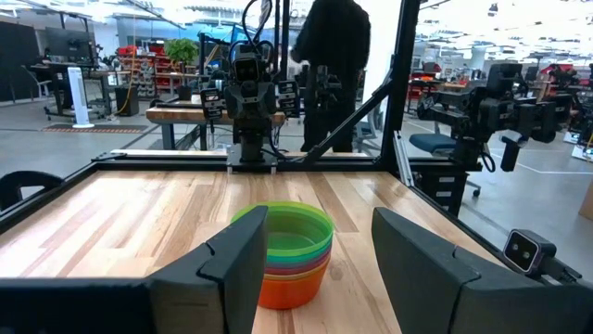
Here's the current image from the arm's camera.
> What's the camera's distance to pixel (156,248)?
16.6 inches
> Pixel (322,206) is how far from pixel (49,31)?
223.9 inches
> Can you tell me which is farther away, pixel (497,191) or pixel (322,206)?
pixel (497,191)
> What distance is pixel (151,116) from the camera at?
64.7 inches
